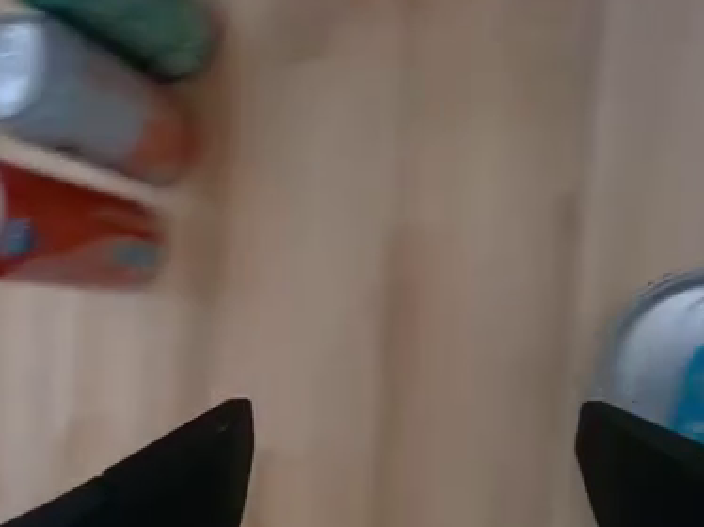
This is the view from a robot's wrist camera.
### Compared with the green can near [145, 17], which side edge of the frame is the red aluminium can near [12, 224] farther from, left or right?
Right

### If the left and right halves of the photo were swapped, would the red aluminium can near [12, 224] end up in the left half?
No

